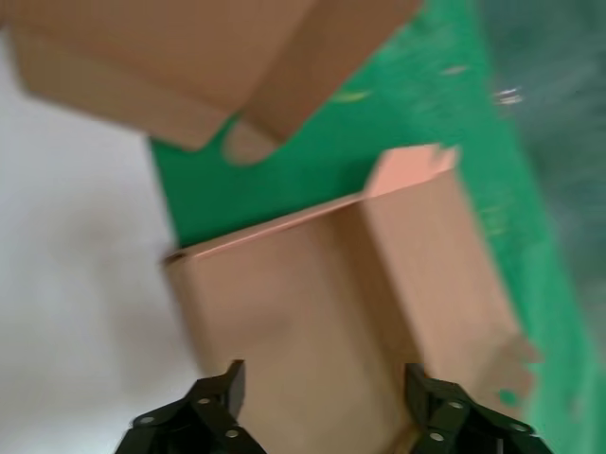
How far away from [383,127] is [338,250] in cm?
17.0

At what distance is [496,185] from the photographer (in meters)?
0.540

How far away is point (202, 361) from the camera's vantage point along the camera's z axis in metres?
0.264

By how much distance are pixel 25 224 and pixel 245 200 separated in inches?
6.12

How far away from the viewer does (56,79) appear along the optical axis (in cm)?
25.5

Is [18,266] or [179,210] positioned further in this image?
[179,210]

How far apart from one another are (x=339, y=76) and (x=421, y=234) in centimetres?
22.7

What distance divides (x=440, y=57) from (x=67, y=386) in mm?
583

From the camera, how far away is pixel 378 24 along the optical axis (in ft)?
0.686

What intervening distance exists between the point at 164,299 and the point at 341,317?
159 millimetres

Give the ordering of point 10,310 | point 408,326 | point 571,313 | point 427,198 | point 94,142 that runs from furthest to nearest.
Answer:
point 571,313 → point 427,198 → point 408,326 → point 94,142 → point 10,310

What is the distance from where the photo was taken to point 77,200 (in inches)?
9.77

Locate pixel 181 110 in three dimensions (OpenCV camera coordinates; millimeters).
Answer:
(-101, -97, 301)

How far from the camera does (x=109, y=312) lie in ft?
0.795

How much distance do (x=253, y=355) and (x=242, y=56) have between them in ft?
0.721

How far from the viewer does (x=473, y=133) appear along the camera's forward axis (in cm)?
54.0

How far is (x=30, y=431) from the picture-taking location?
20.8cm

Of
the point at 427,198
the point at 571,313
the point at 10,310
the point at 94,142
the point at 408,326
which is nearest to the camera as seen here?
the point at 10,310

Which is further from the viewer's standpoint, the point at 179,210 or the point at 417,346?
the point at 417,346

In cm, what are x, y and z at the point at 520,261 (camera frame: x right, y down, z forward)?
(30.8, 4.6, 52.8)

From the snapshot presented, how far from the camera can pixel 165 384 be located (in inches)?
9.88

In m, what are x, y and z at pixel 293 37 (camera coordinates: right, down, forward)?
(-0.008, -0.120, 0.231)
